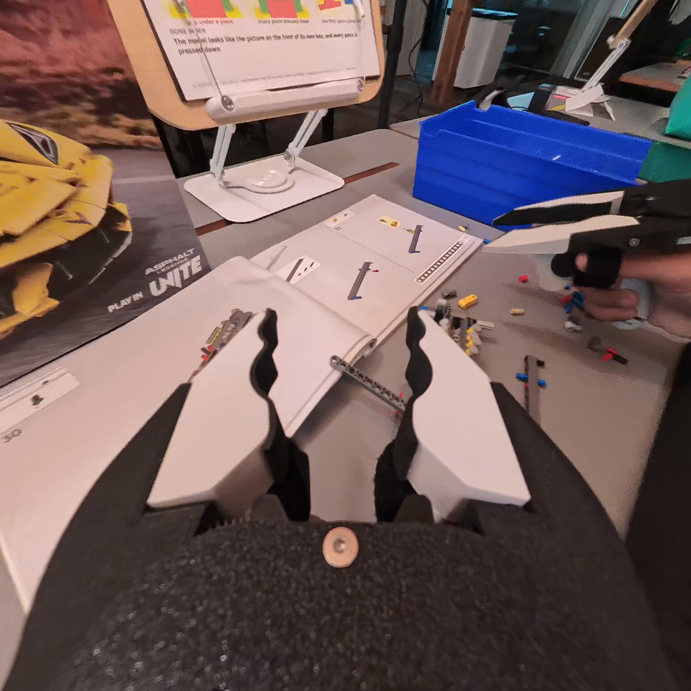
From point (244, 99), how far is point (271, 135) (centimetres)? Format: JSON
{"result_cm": 278.8}

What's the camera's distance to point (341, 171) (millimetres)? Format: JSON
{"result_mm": 533}

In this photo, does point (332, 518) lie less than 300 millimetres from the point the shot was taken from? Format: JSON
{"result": true}

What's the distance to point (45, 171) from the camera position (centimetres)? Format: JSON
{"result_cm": 18.7}

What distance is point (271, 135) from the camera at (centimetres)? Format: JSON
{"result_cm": 252.9}

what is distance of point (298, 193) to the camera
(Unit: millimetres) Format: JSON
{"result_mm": 461}

